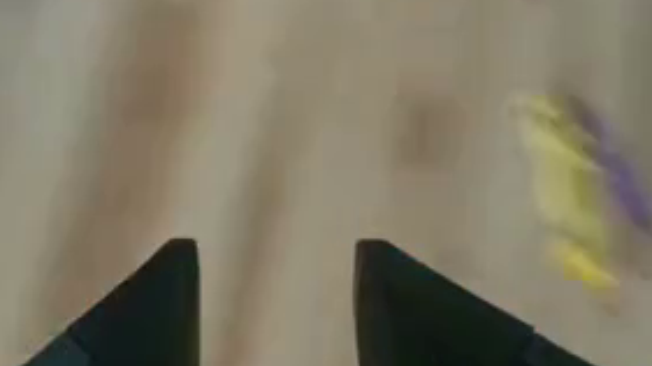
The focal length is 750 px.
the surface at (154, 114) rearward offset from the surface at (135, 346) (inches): 7.8
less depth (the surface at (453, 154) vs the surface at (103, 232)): surface at (103, 232)
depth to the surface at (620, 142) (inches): 17.1
